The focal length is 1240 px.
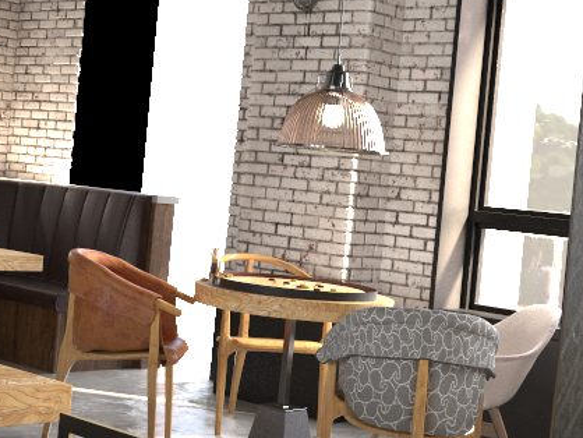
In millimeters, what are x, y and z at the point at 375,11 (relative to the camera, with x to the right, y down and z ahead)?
(470, -1163, 6974)

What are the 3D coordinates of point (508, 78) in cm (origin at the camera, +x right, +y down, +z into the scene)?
(122, -79, 708)

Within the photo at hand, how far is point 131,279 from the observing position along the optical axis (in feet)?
19.7

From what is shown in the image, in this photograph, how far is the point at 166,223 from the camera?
8138mm

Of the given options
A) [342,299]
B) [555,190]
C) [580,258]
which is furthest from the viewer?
[555,190]

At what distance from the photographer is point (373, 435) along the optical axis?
6.17 metres

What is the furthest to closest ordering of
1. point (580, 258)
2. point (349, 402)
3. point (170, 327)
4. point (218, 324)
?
point (218, 324)
point (170, 327)
point (349, 402)
point (580, 258)

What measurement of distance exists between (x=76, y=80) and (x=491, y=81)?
130 inches

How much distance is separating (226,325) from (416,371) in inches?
78.0

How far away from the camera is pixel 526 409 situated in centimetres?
658

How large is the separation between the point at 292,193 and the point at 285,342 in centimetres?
153

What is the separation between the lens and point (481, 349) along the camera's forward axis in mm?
4512

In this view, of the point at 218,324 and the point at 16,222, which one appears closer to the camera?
the point at 218,324

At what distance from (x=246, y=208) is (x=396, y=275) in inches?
39.0

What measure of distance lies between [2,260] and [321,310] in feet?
7.30

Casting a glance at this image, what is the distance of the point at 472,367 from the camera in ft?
14.7

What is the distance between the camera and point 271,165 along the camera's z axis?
7312 millimetres

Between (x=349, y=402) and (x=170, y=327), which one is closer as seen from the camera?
(x=349, y=402)

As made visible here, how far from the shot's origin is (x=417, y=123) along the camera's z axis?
23.3 ft

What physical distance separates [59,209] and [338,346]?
4.09 metres

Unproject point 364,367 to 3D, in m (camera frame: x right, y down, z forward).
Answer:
(0.26, 0.54, 4.54)

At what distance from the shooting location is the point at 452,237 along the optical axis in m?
7.00
